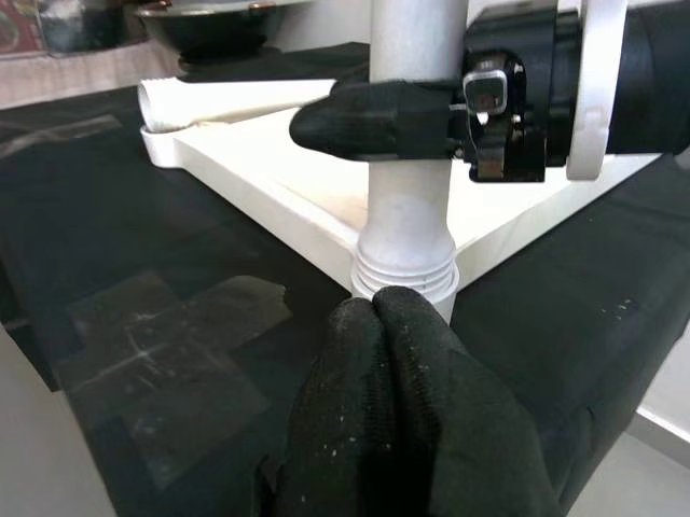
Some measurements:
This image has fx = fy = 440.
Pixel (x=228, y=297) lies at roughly 23.6 cm from the camera.
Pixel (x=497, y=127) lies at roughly 12.3 cm from the camera.
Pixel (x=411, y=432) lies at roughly 6.2 cm from the camera.
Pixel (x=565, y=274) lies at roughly 25.0 cm from the camera.
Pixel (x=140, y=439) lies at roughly 16.5 cm from the camera.
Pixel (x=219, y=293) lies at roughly 23.8 cm from the camera.
